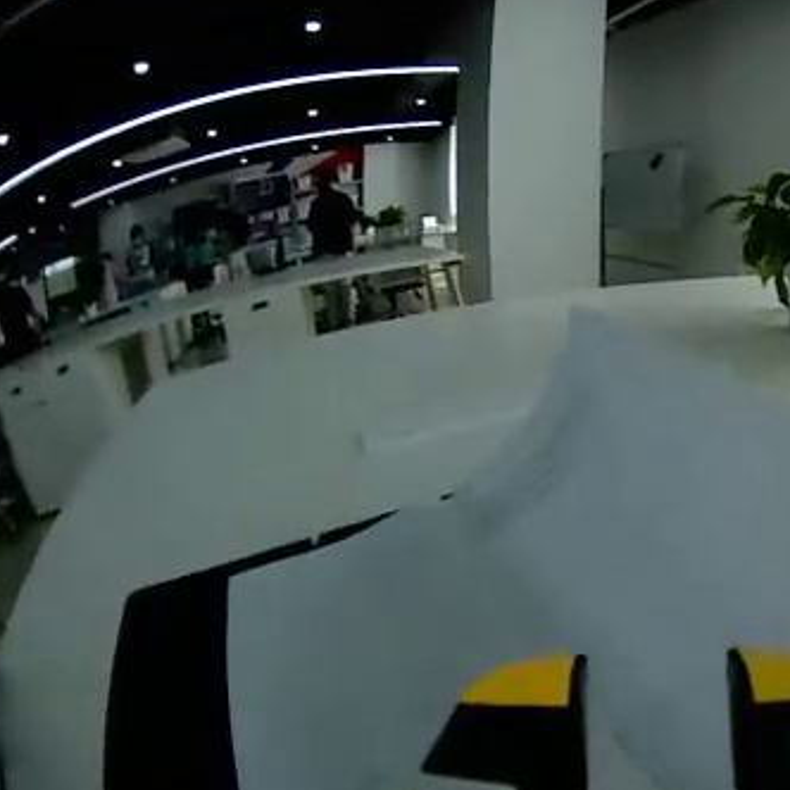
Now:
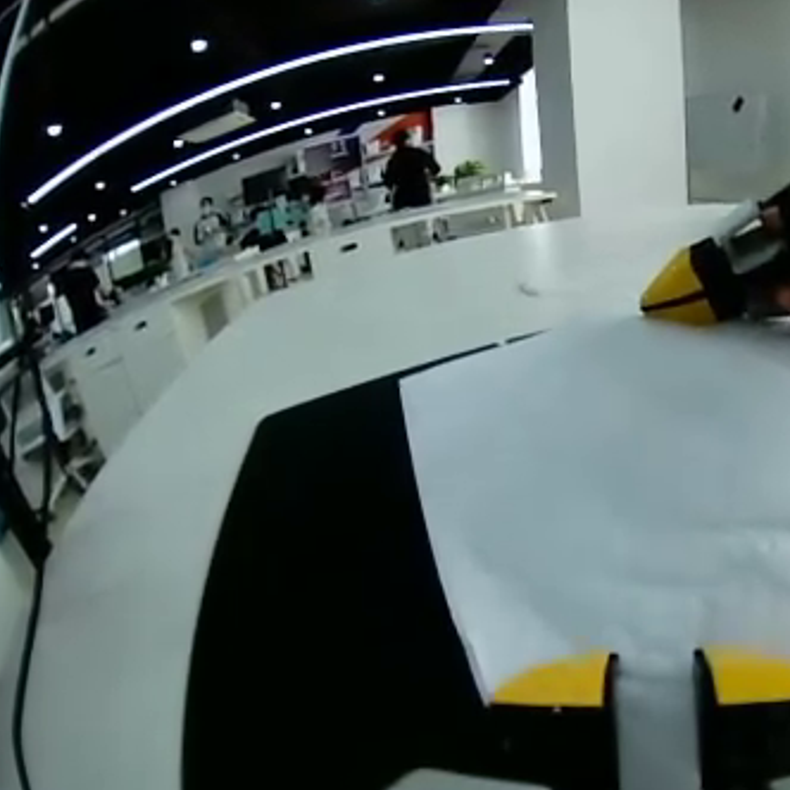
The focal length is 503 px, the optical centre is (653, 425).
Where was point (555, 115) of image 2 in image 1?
[471, 173]
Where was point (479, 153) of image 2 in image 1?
[406, 194]
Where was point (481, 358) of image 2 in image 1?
[295, 558]
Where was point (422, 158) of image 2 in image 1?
[345, 203]
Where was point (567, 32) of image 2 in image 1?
[488, 87]
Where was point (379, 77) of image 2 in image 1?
[313, 111]
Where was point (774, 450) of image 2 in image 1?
hidden
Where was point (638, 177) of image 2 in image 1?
[551, 236]
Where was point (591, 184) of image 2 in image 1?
[503, 243]
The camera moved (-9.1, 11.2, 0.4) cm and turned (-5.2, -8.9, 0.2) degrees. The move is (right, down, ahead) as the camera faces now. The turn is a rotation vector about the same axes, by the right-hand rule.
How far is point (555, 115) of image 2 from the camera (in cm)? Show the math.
In image 1: (471, 173)
Lens distortion: too large to triangulate
Depth ≈ 254.1 cm
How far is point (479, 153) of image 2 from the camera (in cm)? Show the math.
In image 1: (406, 194)
Lens distortion: too large to triangulate
Depth ≈ 581.6 cm
